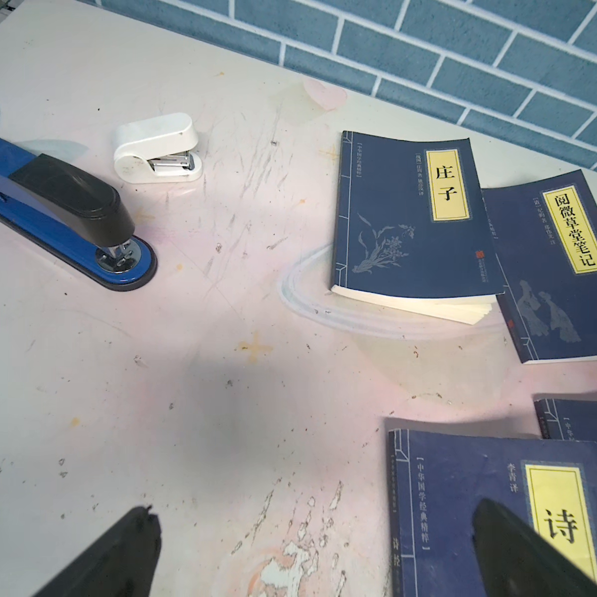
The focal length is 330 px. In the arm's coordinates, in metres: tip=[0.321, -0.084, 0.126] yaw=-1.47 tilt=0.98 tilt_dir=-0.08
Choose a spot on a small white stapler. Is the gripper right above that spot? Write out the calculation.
Small white stapler: at (155, 144)
Spot straight below the gripper: (265, 510)
Error right in the picture ~ -0.100 m
Error up in the picture ~ 0.225 m
Picture right, in the arm's axes = (cos(yaw), sin(yaw)) = (cos(-1.47), sin(-1.47)) = (0.101, -0.995)
Picture up, in the arm's axes = (-sin(yaw), cos(yaw)) = (0.995, 0.101)
Move = error right * picture right + error up * picture up = -0.100 * (0.101, -0.995) + 0.225 * (0.995, 0.101) = (0.214, 0.122) m
Target = tip + move = (0.321, -0.084) + (0.214, 0.122) = (0.535, 0.038) m
Distance to move = sqrt(0.214**2 + 0.122**2) = 0.246 m
Lined up (within 0.02 m)? 0.246 >= 0.02, so no
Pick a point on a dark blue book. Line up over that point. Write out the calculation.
Dark blue book: at (570, 305)
Spot straight below the gripper: (265, 510)
Error right in the picture ~ 0.266 m
Error up in the picture ~ 0.152 m
Picture right, in the arm's axes = (cos(yaw), sin(yaw)) = (cos(-1.47), sin(-1.47)) = (0.101, -0.995)
Picture up, in the arm's axes = (-sin(yaw), cos(yaw)) = (0.995, 0.101)
Move = error right * picture right + error up * picture up = 0.266 * (0.101, -0.995) + 0.152 * (0.995, 0.101) = (0.178, -0.249) m
Target = tip + move = (0.321, -0.084) + (0.178, -0.249) = (0.499, -0.333) m
Distance to move = sqrt(0.178**2 + (-0.249)**2) = 0.306 m
Lined up before moving (within 0.02 m)? 0.306 >= 0.02, so no
